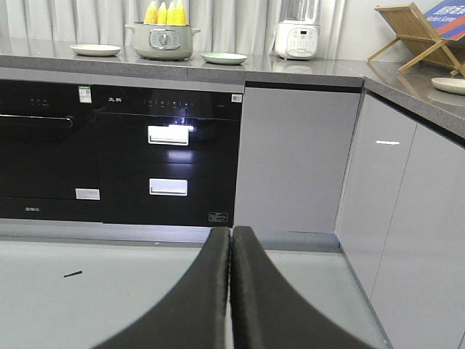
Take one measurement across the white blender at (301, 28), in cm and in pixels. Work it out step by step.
Physical size ≈ 20.0 cm
Edge pixels: (277, 27), (318, 30)
Size in pixels = √((318 − 277)² + (30 − 27)²) = 41 px
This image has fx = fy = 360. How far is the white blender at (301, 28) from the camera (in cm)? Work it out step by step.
Depth = focal length × physical size / size in pixels = 360 × 20.0 / 41 = 175.6 cm
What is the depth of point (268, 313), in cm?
7.0
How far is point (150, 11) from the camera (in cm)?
152.5
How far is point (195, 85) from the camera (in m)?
1.405
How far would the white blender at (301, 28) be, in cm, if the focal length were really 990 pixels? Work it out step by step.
Depth = focal length × physical size / size in pixels = 990 × 20.0 / 41 = 482.9 cm
